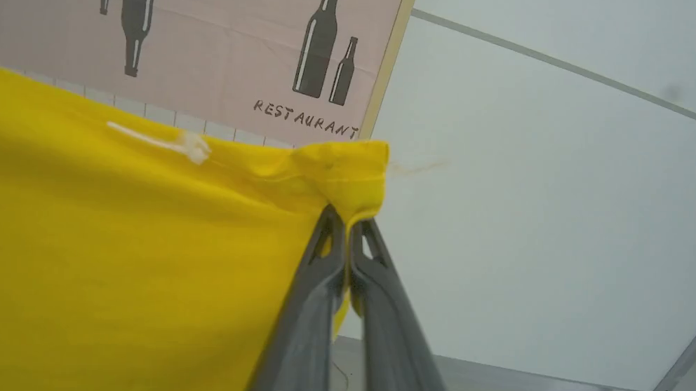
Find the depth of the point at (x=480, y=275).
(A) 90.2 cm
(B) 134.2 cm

(A)

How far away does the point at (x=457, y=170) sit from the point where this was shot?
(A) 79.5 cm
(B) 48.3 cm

(A)

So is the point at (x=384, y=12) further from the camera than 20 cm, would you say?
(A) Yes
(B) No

(A)

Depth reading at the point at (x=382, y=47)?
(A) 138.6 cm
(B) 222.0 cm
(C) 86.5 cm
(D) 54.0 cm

(D)

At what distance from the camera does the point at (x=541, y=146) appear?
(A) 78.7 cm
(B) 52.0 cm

(A)

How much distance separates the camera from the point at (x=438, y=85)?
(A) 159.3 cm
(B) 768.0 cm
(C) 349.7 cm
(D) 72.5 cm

(D)

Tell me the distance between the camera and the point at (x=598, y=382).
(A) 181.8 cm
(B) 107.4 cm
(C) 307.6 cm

(B)

